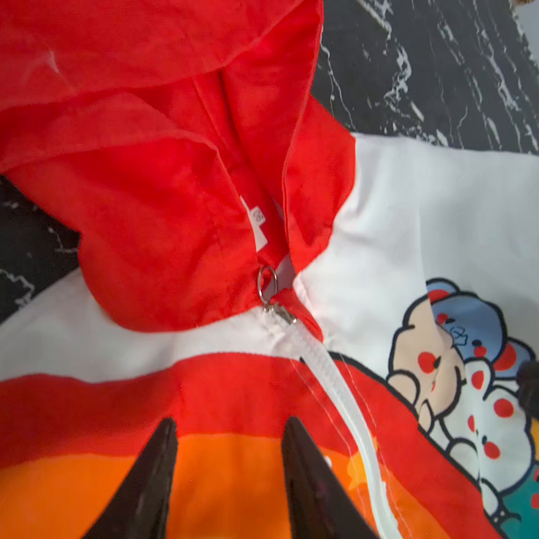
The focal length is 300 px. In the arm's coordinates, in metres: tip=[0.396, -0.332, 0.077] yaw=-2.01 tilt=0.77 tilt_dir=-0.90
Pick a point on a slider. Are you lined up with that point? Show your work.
Slider: pixel (280, 315)
Going straight down, the gripper lands at: (192, 401)
Gap right in the picture ≈ 0.046 m
Gap up in the picture ≈ 0.037 m
Picture right, in the arm's axes = (cos(yaw), sin(yaw)) = (cos(-2.01), sin(-2.01)) = (-0.425, -0.905)
Picture up, in the arm's axes = (-sin(yaw), cos(yaw)) = (0.905, -0.425)
Move = gap right * picture right + gap up * picture up = 0.046 * (-0.425, -0.905) + 0.037 * (0.905, -0.425) = (0.014, -0.057) m
Goal = tip + move = (0.396, -0.332) + (0.014, -0.057) = (0.410, -0.389) m
Distance to move = sqrt(0.014^2 + (-0.057)^2) = 0.059 m
Lined up (within 0.02 m)? 0.059 >= 0.02, so no
